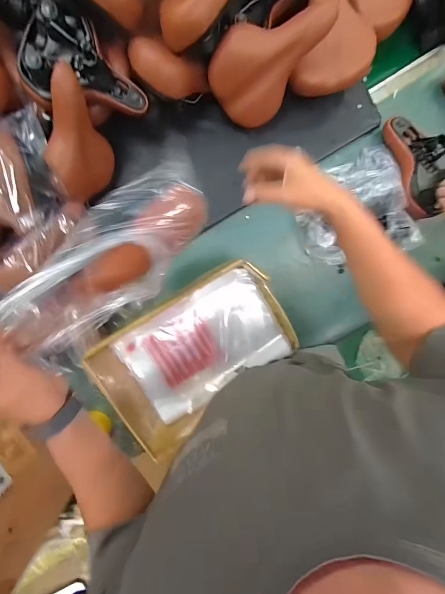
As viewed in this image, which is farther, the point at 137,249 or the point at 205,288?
the point at 205,288

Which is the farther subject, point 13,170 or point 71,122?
point 71,122

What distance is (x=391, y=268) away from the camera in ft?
1.390

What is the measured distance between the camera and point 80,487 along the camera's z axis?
35.8cm

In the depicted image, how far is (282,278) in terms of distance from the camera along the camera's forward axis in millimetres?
841

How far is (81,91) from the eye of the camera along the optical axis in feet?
1.814

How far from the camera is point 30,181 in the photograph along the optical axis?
20.61 inches

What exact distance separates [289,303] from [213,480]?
62.8 cm

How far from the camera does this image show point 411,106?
0.837 m

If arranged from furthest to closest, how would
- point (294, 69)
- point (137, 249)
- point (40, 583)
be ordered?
point (40, 583), point (294, 69), point (137, 249)

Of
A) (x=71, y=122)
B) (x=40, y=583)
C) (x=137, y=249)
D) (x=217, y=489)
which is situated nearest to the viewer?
(x=217, y=489)

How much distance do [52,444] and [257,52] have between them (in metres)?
0.792

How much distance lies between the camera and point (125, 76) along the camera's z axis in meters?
0.623

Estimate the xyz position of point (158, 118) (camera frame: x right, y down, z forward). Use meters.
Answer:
(-0.161, -0.432, 0.713)

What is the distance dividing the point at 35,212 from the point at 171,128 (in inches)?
15.70

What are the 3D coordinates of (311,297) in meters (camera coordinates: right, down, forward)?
(0.240, 0.005, 0.826)

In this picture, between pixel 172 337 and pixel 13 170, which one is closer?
pixel 13 170

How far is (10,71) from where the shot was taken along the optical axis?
2.008 ft

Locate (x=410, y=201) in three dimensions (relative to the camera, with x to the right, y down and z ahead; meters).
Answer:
(0.430, -0.217, 0.723)

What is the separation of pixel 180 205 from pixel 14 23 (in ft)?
1.810

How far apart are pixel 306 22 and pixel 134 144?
42.2cm

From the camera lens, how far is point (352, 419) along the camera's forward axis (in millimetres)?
255

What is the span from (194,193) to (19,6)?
0.526 m
